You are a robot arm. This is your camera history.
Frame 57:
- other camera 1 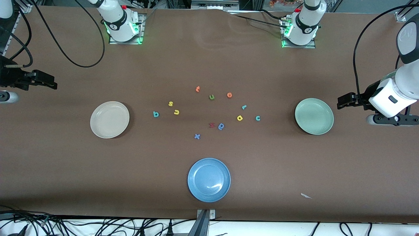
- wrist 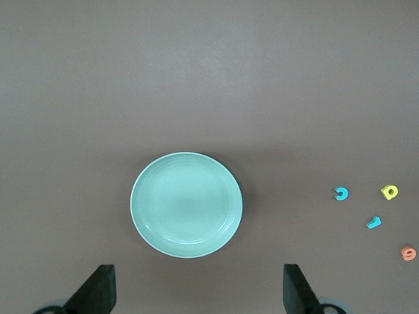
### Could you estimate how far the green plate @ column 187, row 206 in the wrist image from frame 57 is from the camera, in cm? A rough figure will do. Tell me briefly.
Close to 53 cm.

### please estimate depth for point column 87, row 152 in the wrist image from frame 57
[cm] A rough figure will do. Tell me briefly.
Maybe 51 cm.

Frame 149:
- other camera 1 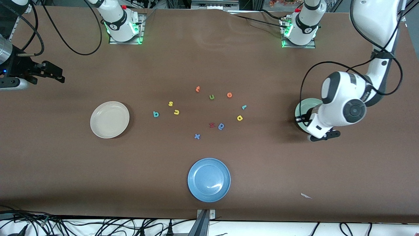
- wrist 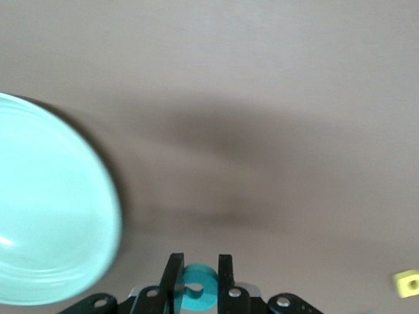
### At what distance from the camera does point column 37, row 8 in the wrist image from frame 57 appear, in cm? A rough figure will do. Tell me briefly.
Roughly 47 cm.

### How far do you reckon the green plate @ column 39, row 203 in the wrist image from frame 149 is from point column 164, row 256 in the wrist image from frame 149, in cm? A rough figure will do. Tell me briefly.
About 12 cm.

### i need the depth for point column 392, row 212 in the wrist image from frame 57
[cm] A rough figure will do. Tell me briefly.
Roughly 53 cm from the viewpoint.

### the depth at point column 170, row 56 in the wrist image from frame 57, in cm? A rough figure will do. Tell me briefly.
That's 48 cm.

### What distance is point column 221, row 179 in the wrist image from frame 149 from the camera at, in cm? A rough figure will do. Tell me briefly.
Maybe 25 cm.

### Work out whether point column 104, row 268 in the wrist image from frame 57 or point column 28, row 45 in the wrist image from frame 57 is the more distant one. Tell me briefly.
Looks like point column 28, row 45 in the wrist image from frame 57.

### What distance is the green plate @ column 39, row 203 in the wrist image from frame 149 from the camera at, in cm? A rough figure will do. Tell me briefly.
It's 26 cm away.

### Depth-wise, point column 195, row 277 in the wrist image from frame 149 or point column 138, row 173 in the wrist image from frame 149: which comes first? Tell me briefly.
Point column 195, row 277 in the wrist image from frame 149.

